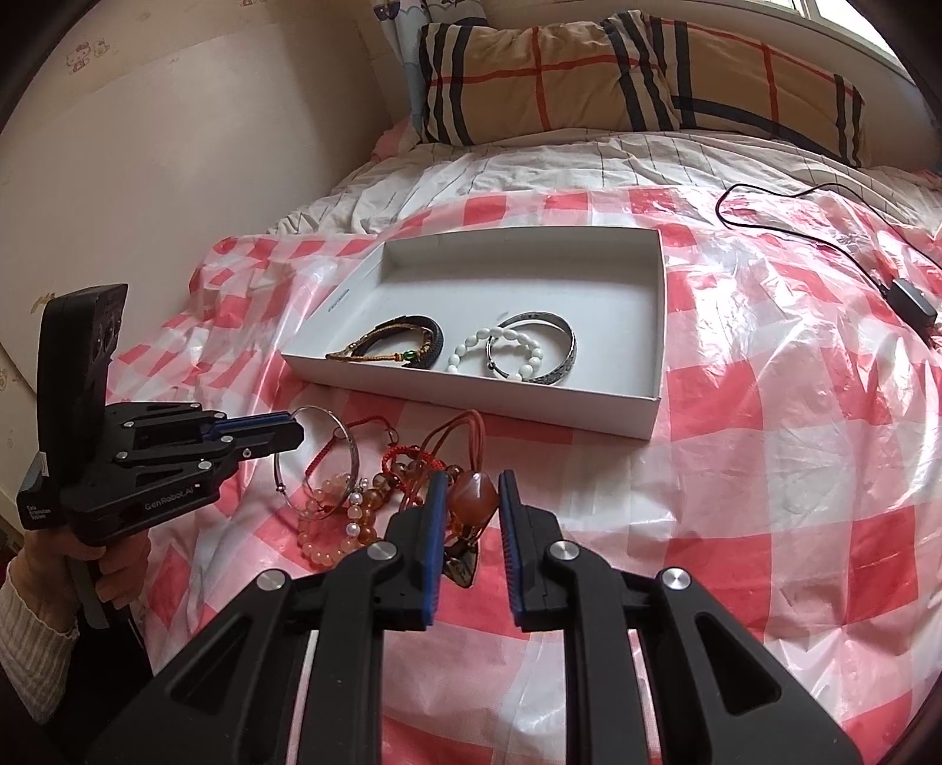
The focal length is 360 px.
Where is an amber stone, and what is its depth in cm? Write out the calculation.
Pixel: (472, 498)
Endpoints: (458, 520), (488, 476)
Size in pixels = sqrt((488 - 458)^2 + (520 - 476)^2) = 53 px
True size: about 1.8 cm
Depth = focal length * true size / size in pixels = 360 * 1.8 / 53 = 12.2 cm
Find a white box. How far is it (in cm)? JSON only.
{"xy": [600, 277], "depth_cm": 28.2}
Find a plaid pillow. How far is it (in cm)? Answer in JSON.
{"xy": [495, 83], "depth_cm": 62.2}
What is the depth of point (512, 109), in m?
0.65
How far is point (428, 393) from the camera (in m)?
0.23
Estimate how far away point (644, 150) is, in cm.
51.0
